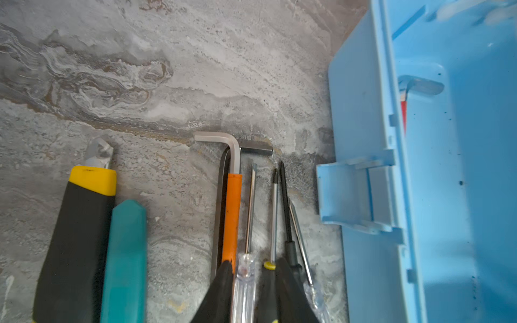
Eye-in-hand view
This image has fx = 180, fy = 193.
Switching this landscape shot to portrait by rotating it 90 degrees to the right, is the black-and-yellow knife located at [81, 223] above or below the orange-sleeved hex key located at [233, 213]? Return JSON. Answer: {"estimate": "above"}
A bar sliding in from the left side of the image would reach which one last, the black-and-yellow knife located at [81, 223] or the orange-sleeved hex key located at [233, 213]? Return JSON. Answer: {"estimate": "the orange-sleeved hex key"}
